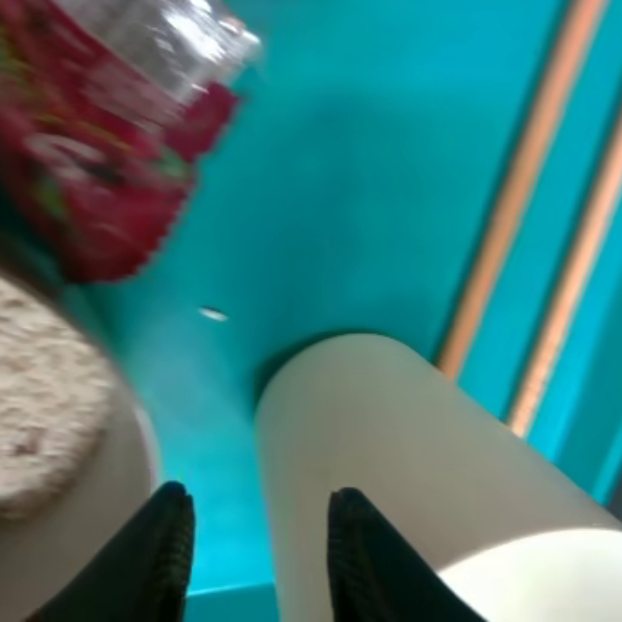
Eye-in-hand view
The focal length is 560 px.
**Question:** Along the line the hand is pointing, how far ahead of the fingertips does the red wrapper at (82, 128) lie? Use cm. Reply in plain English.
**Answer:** Counting only the direction the gripper points, the red wrapper at (82, 128) is ahead of the jaw tips by 2.7 centimetres.

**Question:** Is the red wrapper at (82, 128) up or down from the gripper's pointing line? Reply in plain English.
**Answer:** To aim directly at the red wrapper at (82, 128), the end effector must shift, in its own frame, up.

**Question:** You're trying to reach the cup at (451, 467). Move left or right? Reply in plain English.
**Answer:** The cup at (451, 467) lies to the gripper's right.

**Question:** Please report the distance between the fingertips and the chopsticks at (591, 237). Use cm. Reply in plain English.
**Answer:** Right now, the chopsticks at (591, 237) is 13.4 centimetres from the gripper tips.

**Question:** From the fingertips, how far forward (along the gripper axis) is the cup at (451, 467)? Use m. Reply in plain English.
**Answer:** The approach depth from the fingertips to the cup at (451, 467) is about 0.020 metres.

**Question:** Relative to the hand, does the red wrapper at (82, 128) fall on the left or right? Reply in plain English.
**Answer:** To center on the red wrapper at (82, 128), the arm must translate left.

